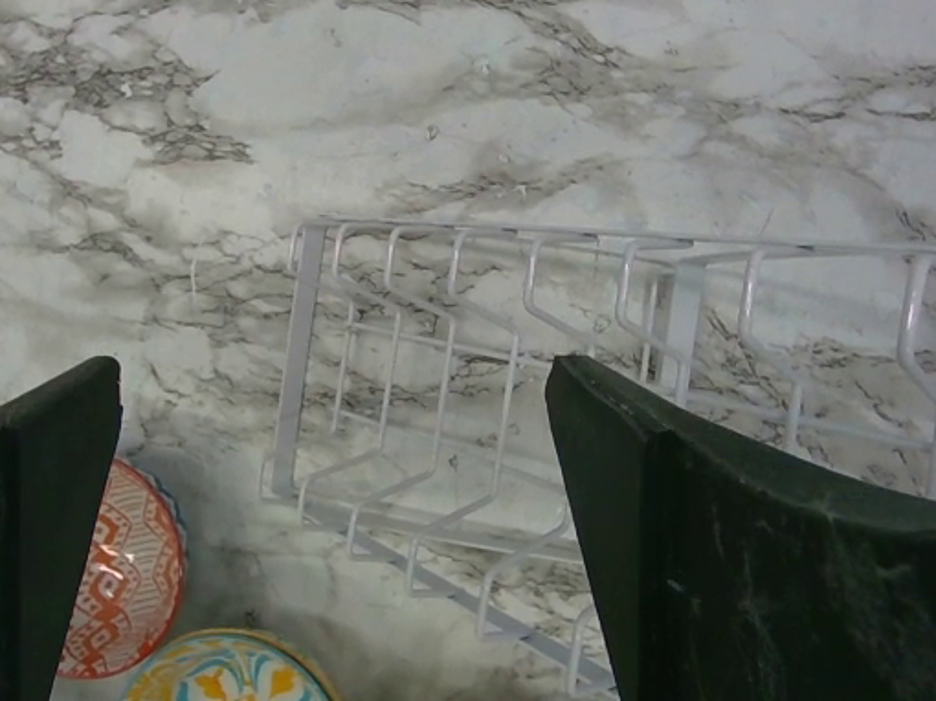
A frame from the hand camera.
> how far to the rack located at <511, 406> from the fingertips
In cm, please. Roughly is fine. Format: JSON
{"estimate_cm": 26}
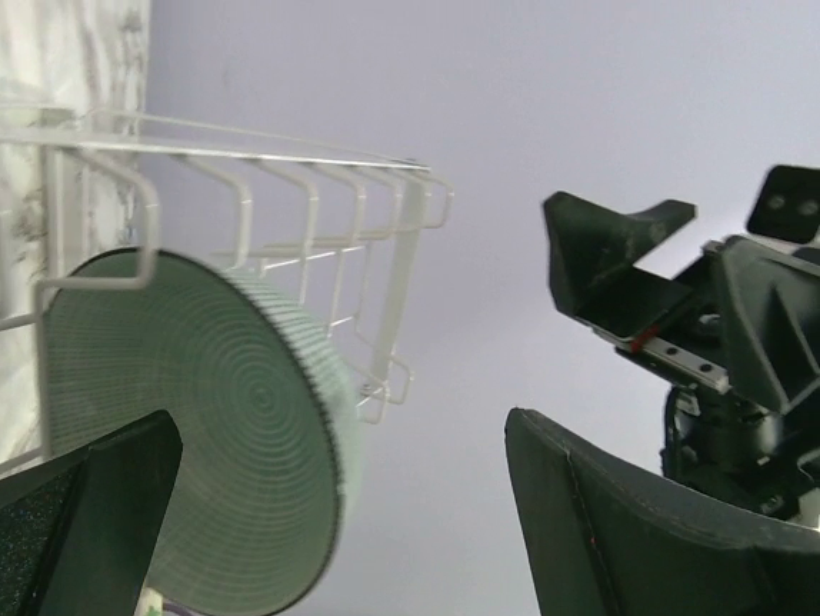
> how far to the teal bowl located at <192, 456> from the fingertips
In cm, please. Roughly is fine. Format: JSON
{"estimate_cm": 5}
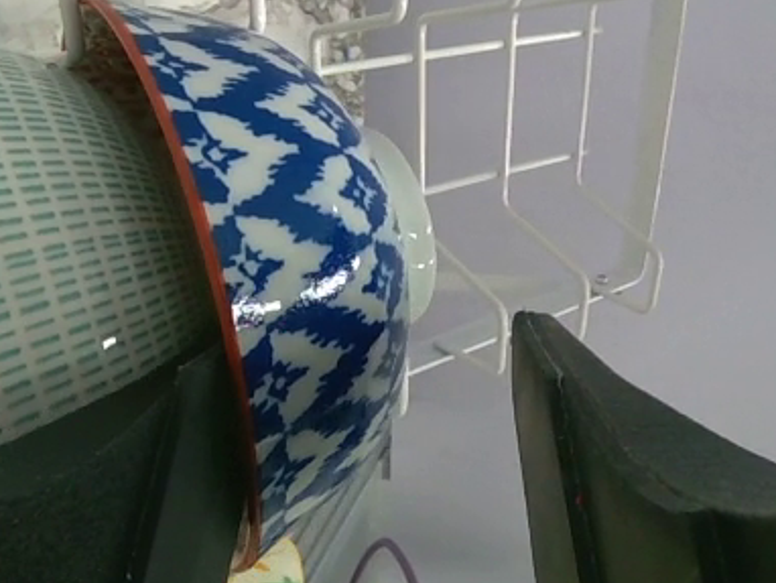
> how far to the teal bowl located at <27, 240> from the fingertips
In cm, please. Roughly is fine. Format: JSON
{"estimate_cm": 6}
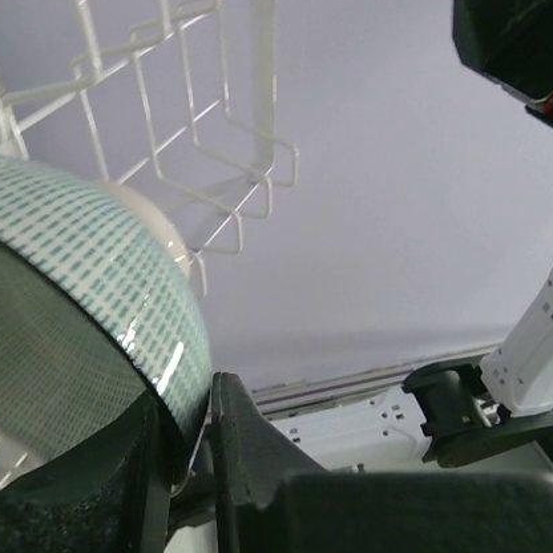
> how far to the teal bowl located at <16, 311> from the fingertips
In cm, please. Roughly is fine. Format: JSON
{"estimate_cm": 6}
